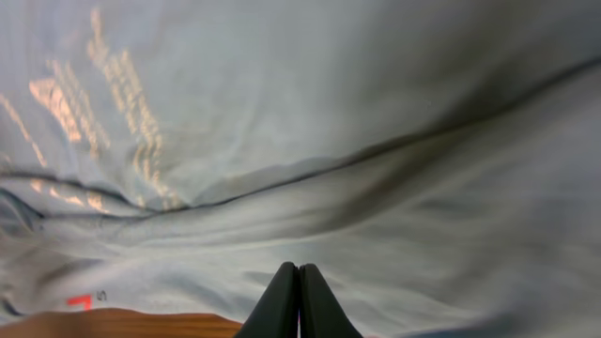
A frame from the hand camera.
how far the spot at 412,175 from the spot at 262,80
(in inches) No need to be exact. 3
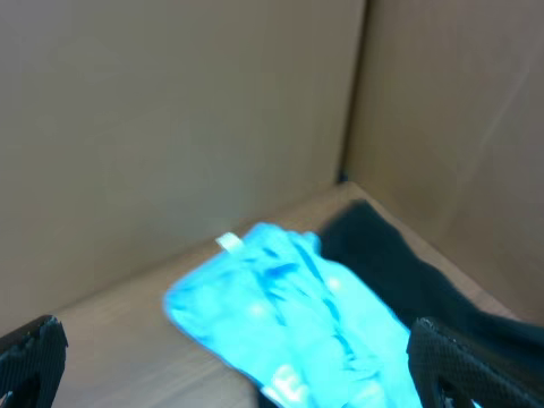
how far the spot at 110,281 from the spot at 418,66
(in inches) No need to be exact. 18
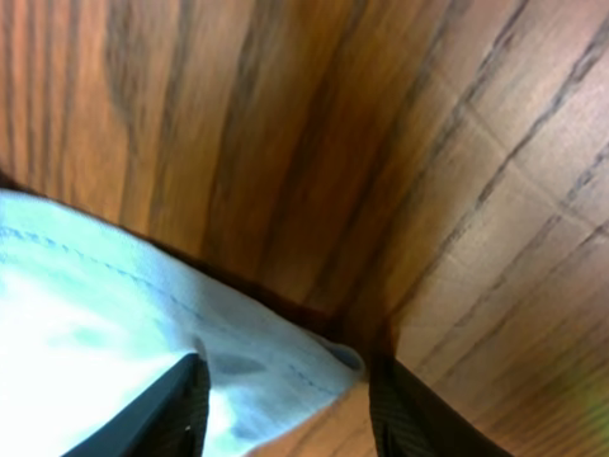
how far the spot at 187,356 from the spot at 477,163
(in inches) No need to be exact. 3
